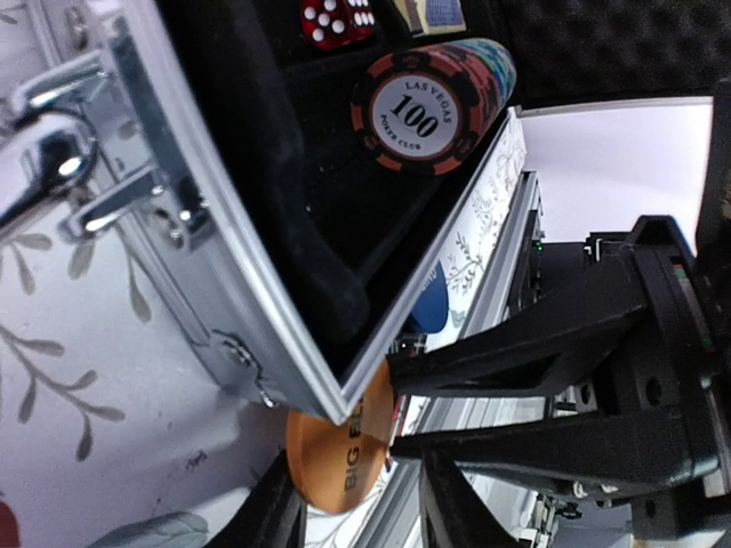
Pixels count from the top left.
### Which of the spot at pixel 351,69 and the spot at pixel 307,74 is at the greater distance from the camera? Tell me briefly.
It would be the spot at pixel 351,69.

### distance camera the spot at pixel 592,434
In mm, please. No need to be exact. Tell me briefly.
It's roughly 78 millimeters from the lens.

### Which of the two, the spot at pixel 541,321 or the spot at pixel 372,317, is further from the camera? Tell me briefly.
The spot at pixel 541,321 is the more distant one.

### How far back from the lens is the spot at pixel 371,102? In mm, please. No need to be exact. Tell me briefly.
Roughly 108 millimeters.

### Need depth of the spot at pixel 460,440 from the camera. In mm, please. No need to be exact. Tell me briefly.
93 millimeters or so.

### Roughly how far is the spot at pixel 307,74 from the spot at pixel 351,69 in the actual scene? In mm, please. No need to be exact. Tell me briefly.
roughly 29 millimeters

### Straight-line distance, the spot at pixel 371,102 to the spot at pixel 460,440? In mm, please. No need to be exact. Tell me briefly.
Best guess: 98 millimeters.

